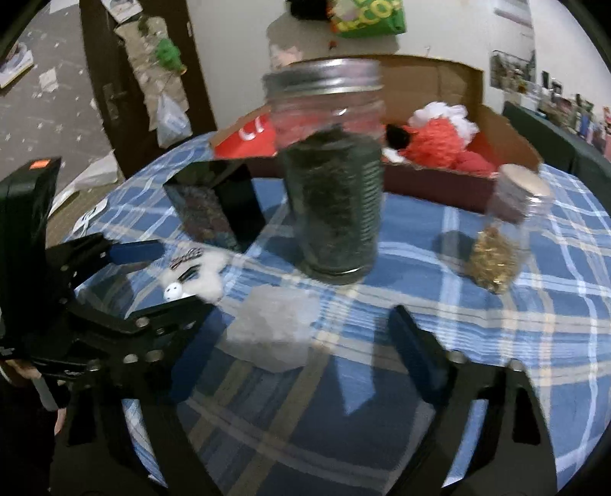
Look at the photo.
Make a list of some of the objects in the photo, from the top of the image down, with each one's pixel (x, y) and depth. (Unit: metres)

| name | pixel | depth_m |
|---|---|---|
| cardboard box | [410, 83] | 0.312 |
| glass jar | [325, 115] | 0.085 |
| clear plastic bag | [174, 126] | 1.061 |
| red pom pom | [438, 144] | 0.204 |
| red pom pom | [472, 163] | 0.193 |
| black box | [215, 202] | 0.156 |
| white pom pom | [211, 261] | 0.175 |
| clear plastic bag | [271, 330] | 0.135 |

